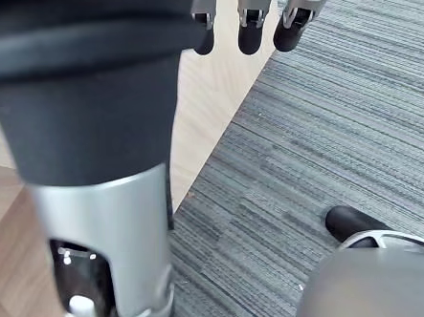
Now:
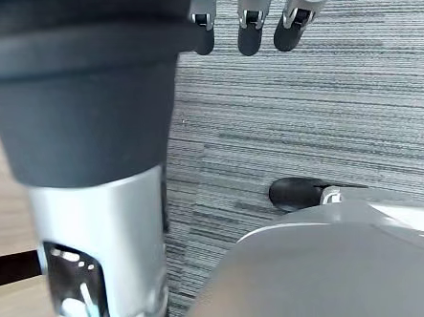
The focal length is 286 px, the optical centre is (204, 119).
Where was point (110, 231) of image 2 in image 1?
moved
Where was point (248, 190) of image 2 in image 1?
[303, 206]
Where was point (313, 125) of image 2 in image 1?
[397, 168]
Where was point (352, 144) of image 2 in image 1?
out of view
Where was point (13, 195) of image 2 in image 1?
hidden
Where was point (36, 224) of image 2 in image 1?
on the gripper
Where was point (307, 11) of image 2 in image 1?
on the gripper
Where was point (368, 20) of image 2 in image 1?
out of view
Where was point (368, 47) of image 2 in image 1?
out of view
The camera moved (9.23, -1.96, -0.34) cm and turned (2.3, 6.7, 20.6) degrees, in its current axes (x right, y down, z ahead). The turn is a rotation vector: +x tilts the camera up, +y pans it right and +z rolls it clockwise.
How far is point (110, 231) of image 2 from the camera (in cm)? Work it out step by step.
Match in image 1: it moved, so can't triangulate
Estimated depth: about 5.6 cm
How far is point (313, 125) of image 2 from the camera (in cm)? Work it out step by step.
Match in image 1: (397, 168)
Lens distortion: small
Corrected for the turn = (397, 168) rotated by (-2.3, -6.7, -20.6) degrees = (359, 115)
Shift in x = 359 - 313 = 46 px
Pixels from centre = 359 - 204 = 155 px
Depth = (focal length * move right - pixels from centre * move ahead) / shift = (286 * 9.23 - 155 * (-0.34)) / 46 = (2639.78 - (-52.7)) / 46 = 2692.48 / 46 = 58.5 cm
